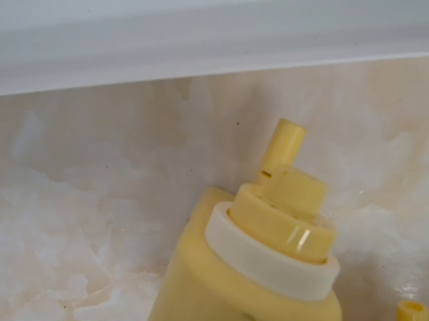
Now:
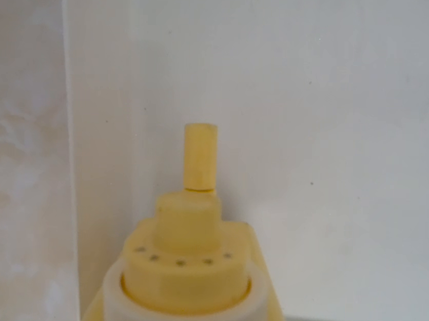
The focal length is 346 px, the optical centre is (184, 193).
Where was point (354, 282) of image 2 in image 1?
out of view
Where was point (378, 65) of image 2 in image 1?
out of view
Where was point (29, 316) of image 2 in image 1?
out of view
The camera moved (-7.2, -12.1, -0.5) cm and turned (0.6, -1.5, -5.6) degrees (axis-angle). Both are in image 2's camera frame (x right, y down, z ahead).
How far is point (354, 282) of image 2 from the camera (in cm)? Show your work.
Same point in image 1: out of view, so can't triangulate
Depth by eye ~ 14.1 cm
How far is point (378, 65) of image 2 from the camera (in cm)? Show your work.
Same point in image 1: out of view, so can't triangulate
Depth by eye ~ 12.4 cm
